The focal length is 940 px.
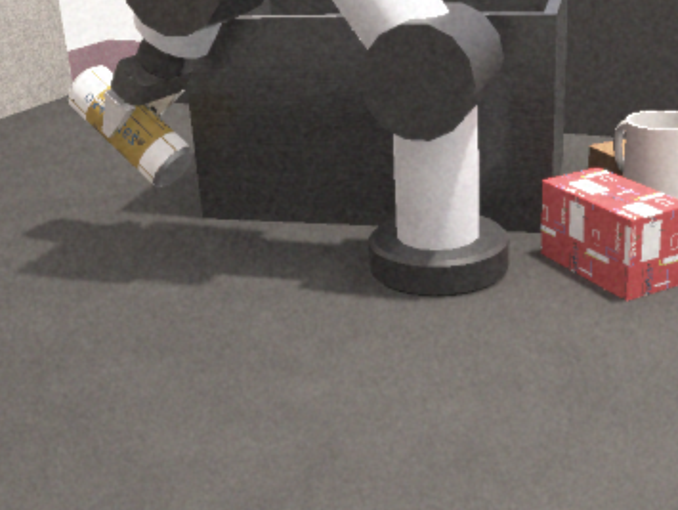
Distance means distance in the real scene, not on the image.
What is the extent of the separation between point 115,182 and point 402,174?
1.603ft

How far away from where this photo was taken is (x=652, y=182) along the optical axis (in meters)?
0.967

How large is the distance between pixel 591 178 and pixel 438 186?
0.518 ft

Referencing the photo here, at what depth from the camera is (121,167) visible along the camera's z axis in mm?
1244

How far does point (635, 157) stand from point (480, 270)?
0.259 meters

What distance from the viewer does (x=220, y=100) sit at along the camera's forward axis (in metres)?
0.987

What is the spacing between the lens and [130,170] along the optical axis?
1227 mm

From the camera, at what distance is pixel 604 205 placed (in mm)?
807

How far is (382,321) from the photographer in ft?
2.617

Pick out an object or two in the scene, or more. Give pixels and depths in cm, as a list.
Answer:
- mug [661,151]: 95.1 cm
- box [615,232]: 79.6 cm
- can [134,132]: 92.7 cm

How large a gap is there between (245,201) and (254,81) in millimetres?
135

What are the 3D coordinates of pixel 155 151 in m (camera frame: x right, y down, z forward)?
(-0.179, -0.101, 0.921)

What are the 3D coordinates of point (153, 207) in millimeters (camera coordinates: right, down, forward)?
(-214, -55, 1094)

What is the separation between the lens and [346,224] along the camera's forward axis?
3.303ft

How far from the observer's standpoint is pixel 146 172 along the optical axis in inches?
36.70
